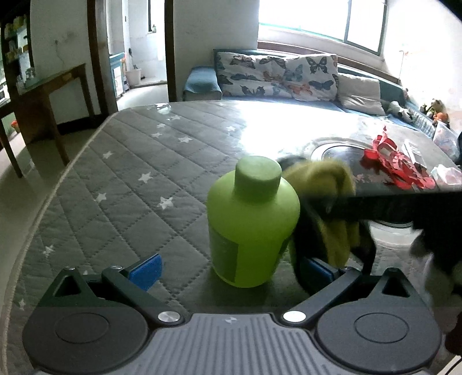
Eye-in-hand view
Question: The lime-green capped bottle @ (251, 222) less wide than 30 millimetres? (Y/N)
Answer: N

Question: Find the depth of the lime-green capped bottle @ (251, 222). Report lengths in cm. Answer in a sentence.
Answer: In camera coordinates, the lime-green capped bottle @ (251, 222) has a depth of 13.1 centimetres.

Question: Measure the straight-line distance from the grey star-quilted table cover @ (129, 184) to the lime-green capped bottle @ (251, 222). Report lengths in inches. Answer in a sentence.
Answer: From the grey star-quilted table cover @ (129, 184) to the lime-green capped bottle @ (251, 222) it is 9.2 inches.

